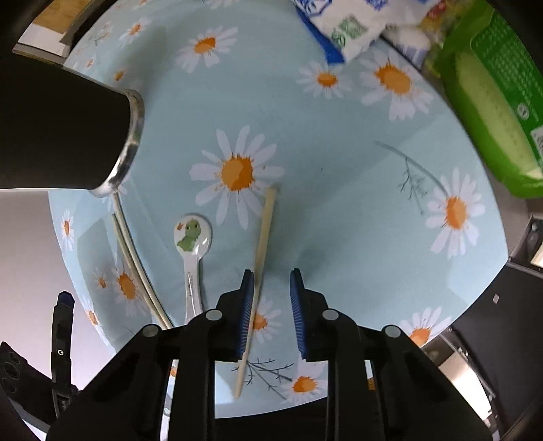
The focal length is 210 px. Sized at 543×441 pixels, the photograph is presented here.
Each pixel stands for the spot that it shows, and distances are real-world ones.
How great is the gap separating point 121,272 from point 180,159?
0.128 m

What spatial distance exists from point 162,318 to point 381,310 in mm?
179

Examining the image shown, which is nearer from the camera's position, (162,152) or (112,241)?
(162,152)

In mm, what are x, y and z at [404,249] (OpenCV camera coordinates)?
(88, 15, 114)

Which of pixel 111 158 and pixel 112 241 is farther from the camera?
pixel 112 241

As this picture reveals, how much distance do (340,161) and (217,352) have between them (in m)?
0.119

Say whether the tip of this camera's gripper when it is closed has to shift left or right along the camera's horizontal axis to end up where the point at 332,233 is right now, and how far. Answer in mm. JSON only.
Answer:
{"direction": "right", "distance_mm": 37}

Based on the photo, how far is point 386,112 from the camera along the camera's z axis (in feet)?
0.354

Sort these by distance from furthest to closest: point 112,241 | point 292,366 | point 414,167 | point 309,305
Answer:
point 112,241 > point 292,366 > point 414,167 > point 309,305

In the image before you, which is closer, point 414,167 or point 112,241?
point 414,167

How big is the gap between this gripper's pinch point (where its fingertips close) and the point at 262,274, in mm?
9

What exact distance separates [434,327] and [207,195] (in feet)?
0.661

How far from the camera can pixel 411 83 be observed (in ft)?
0.325

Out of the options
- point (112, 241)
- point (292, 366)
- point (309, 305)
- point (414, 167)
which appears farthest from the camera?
point (112, 241)

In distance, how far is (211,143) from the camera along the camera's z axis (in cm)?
13.4

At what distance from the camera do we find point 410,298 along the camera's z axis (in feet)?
0.375

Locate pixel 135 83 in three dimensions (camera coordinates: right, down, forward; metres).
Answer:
(-0.140, -0.149, 0.147)

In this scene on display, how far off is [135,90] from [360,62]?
210 millimetres

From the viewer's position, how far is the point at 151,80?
0.142 m

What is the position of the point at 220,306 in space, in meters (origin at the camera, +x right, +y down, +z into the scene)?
(-0.023, 0.037, 0.090)

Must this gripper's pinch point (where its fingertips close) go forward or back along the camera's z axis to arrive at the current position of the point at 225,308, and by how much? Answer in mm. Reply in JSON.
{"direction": "back", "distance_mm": 43}

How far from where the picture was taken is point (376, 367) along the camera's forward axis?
55 millimetres

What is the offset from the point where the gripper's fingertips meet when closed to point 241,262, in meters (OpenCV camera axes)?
(-0.020, -0.012, 0.007)

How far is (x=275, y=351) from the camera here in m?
0.138

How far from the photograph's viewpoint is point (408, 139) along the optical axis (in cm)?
10.6

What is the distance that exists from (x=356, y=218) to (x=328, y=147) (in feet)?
0.153

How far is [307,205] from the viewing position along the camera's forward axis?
0.125 m
